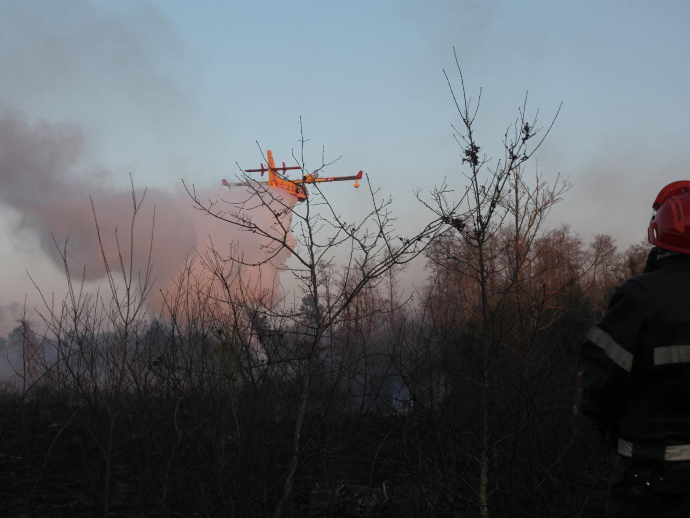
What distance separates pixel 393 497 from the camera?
5599 mm

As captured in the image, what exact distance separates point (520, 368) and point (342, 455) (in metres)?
2.79

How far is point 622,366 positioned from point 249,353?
10.6ft

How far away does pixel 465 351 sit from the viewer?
475 centimetres

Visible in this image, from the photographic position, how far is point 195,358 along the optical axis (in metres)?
6.21

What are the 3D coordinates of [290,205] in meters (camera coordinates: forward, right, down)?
(5.22, -0.49, -0.48)

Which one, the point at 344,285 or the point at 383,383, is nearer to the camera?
the point at 344,285

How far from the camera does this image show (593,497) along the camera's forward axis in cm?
752

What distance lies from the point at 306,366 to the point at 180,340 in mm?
1772

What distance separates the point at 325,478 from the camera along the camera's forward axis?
5.31 meters

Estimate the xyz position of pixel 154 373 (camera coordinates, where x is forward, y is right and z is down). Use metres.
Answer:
(5.84, -1.93, 1.15)

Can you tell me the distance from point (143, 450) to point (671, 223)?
501 centimetres

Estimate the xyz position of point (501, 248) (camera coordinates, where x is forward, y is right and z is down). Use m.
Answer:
(4.66, 1.24, -0.08)

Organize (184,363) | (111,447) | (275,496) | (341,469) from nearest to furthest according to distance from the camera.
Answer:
(111,447), (275,496), (184,363), (341,469)

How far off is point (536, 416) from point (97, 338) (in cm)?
447

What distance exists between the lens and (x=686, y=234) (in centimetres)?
279

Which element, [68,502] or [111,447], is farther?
[68,502]

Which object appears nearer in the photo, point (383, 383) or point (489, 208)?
point (489, 208)

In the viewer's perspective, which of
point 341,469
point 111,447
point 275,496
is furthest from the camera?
point 341,469

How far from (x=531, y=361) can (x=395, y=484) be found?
2.26 m

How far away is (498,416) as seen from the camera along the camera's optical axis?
5035 mm

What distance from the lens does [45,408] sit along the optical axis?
439 inches

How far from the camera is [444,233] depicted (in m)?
4.73
